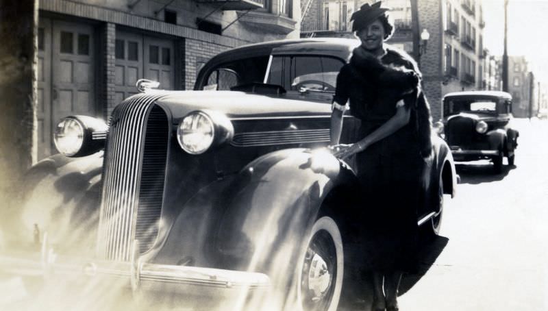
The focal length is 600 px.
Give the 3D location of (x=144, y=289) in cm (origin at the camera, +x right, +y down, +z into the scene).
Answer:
(-59, 61, 274)

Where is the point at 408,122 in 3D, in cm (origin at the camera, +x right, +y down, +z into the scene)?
(81, -20, 366)

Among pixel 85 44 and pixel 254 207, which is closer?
pixel 254 207

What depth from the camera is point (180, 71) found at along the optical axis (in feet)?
48.9

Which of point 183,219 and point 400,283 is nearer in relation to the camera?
point 183,219

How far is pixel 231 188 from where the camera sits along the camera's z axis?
3.20m

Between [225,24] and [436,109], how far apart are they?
22104 millimetres

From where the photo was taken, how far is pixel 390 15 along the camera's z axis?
3.85m

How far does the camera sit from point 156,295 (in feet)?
9.08

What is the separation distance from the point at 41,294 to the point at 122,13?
34.7ft

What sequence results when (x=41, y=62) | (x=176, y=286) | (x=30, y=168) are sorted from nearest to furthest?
(x=176, y=286)
(x=30, y=168)
(x=41, y=62)

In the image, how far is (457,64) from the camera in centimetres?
4344

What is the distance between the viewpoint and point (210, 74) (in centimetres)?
557

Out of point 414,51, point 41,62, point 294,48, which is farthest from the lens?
point 414,51

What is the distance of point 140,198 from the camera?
3.14m

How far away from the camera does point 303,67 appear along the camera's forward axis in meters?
4.98

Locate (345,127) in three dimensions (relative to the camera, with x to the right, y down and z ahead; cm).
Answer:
(54, -21, 454)

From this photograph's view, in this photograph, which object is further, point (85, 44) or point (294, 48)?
point (85, 44)

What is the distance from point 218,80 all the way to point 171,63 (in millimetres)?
9568

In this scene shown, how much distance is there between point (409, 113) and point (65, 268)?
2.11m

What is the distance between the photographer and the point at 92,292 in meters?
2.84

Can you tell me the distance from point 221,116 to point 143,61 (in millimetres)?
11085

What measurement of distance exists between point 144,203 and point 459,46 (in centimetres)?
4372
